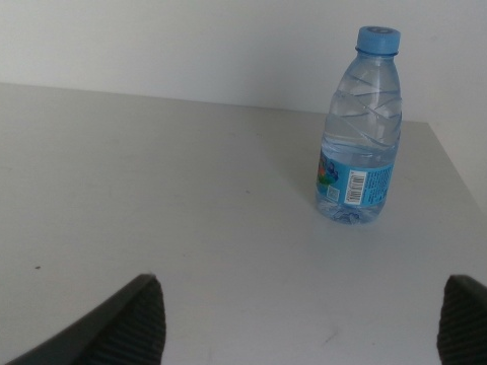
[INFO] the blue cap real width (millimetres): 30
